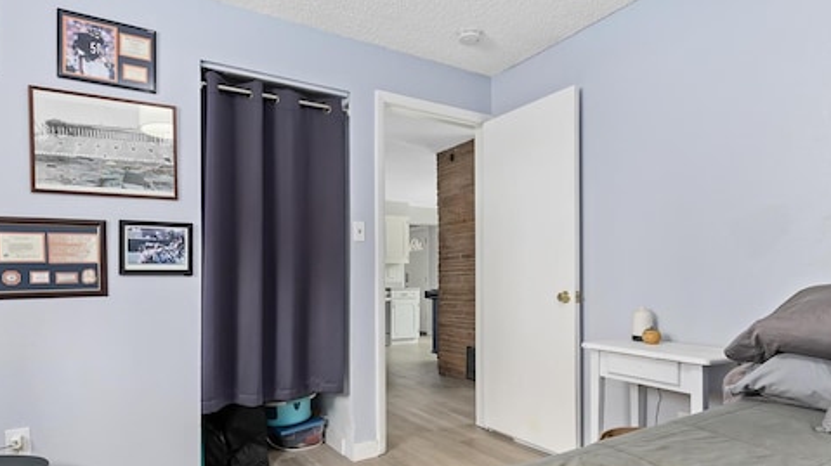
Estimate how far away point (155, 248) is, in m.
2.44
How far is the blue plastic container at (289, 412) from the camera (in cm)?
321.9
